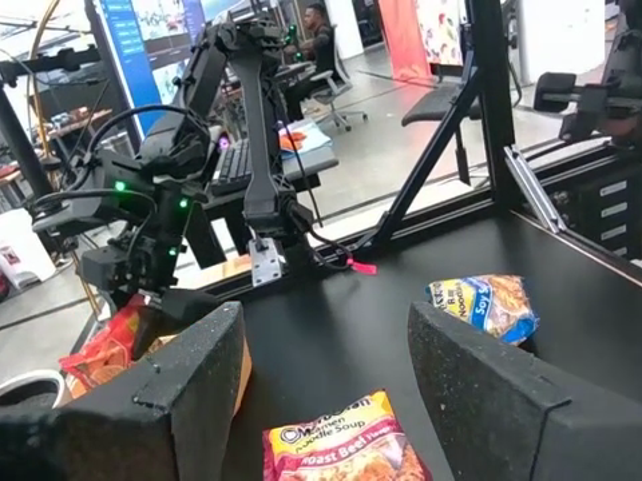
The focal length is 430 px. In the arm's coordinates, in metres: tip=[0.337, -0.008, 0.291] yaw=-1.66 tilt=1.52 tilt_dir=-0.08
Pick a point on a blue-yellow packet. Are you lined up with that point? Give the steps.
Blue-yellow packet: pixel (484, 299)
Where the gripper would land if lowered vertically: below the image
Offset right in the image ≈ 0.139 m
Offset up in the image ≈ 0.320 m
Image right, in the arm's axes = (cos(yaw), sin(yaw)) = (cos(-1.66), sin(-1.66)) = (-0.089, -0.996)
Image up, in the arm's axes = (-sin(yaw), cos(yaw)) = (0.996, -0.089)
Move = offset right · image right + offset up · image up = 0.139 · (-0.089, -0.996) + 0.320 · (0.996, -0.089) = (0.306, -0.167) m
Goal = tip + move = (0.337, -0.008) + (0.306, -0.167) = (0.643, -0.175) m
Length of the move = √(0.306² + (-0.167)²) = 0.349 m
Lined up (within 0.02 m)? 0.349 ≥ 0.02, so no
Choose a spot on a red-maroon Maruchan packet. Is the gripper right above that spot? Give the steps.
Red-maroon Maruchan packet: pixel (351, 446)
Where the gripper would land if lowered vertically: below the image
Offset right in the image ≈ -0.036 m
Offset up in the image ≈ 0.185 m
Image right, in the arm's axes = (cos(yaw), sin(yaw)) = (cos(-1.66), sin(-1.66)) = (-0.089, -0.996)
Image up, in the arm's axes = (-sin(yaw), cos(yaw)) = (0.996, -0.089)
Move = offset right · image right + offset up · image up = -0.036 · (-0.089, -0.996) + 0.185 · (0.996, -0.089) = (0.187, 0.019) m
Goal = tip + move = (0.337, -0.008) + (0.187, 0.019) = (0.524, 0.011) m
Length of the move = √(0.187² + 0.019²) = 0.188 m
Lined up (within 0.02 m)? 0.188 ≥ 0.02, so no
